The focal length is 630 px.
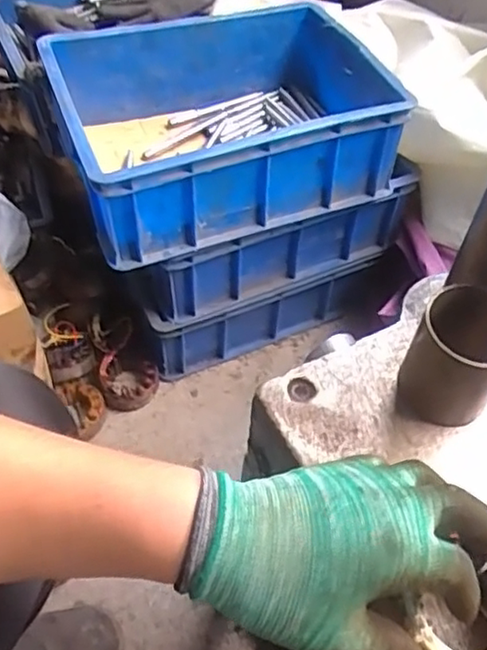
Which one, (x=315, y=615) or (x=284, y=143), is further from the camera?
(x=284, y=143)

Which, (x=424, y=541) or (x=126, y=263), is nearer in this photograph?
(x=424, y=541)

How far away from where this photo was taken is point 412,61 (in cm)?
87.8

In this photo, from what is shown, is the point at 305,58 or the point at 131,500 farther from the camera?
the point at 305,58

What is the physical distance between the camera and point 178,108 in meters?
0.938

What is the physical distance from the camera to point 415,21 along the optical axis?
90.9 centimetres

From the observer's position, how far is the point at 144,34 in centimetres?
81.5

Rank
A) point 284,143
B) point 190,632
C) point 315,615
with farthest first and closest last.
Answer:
point 190,632 > point 284,143 > point 315,615

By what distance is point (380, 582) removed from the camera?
0.315 metres

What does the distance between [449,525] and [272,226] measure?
0.514 m

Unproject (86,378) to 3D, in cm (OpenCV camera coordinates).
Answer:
(-23.3, 7.8, 95.6)

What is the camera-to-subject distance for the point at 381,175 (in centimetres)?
80.7

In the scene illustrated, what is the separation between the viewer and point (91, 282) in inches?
35.92

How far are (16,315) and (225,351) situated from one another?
0.330 metres

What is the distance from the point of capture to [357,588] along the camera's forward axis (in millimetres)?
314

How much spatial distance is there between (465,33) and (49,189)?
71.8 centimetres

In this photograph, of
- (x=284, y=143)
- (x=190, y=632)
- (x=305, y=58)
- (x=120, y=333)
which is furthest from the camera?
(x=120, y=333)

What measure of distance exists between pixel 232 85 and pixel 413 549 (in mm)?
762

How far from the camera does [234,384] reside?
1014mm

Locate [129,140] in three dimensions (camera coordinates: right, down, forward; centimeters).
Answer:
(-16.5, -26.7, 91.1)

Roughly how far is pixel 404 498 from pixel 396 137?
54.5 centimetres

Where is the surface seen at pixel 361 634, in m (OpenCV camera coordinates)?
(0.060, 0.156, 0.323)

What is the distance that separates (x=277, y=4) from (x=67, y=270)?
49.2cm
